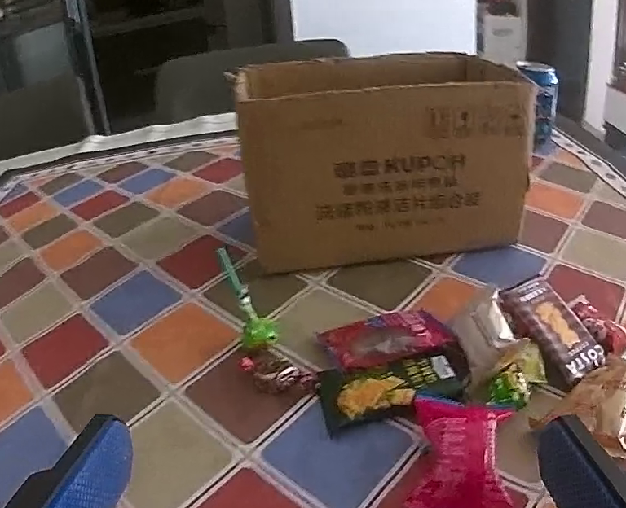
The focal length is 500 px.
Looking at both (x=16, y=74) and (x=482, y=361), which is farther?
(x=16, y=74)

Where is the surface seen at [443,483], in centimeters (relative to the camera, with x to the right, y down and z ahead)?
(6.3, 11.3, 22.3)

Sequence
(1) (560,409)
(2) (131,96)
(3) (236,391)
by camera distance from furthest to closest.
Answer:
(2) (131,96)
(3) (236,391)
(1) (560,409)

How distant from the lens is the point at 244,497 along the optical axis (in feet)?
0.81

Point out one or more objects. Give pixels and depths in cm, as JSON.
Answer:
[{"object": "open cardboard box", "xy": [382, 164], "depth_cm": 36.8}, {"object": "pink packet", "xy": [456, 461], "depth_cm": 22.5}, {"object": "green lollipop", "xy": [252, 318], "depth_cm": 33.7}, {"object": "checked tablecloth", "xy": [15, 375], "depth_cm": 34.0}]

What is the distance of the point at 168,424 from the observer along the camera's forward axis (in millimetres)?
295

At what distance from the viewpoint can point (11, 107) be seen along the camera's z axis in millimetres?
916

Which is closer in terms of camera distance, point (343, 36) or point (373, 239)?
point (373, 239)

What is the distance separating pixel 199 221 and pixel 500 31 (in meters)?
3.56

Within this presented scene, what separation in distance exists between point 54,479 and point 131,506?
20.3 cm

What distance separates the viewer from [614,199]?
491mm

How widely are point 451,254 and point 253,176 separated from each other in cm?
18.4

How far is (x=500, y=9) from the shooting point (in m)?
3.30

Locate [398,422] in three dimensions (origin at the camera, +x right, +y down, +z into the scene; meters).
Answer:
(0.050, 0.100, 0.281)

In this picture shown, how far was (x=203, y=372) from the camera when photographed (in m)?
0.33

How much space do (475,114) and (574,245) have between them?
169 millimetres

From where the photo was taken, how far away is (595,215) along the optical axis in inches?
18.19

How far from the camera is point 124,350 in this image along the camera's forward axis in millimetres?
357
